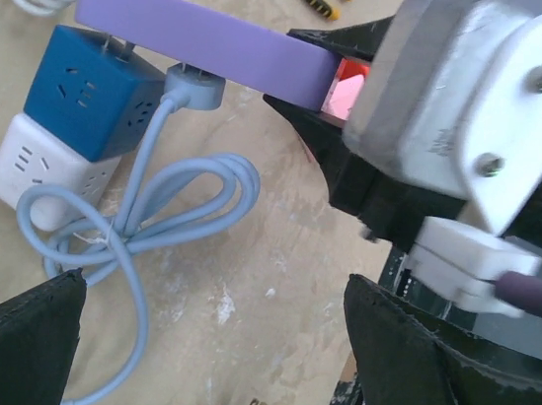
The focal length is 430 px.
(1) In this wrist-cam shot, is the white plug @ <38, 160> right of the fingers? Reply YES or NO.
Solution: NO
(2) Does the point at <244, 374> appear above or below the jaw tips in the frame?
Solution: The point at <244, 374> appears below the jaw tips in the frame.
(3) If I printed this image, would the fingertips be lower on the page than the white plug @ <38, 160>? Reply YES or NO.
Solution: YES.
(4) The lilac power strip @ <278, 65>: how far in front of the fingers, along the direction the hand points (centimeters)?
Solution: That'd be 12.0 centimeters.
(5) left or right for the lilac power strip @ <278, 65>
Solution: Confirmed: right.
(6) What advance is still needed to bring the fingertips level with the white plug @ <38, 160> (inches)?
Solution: Looks like 4.6 inches.
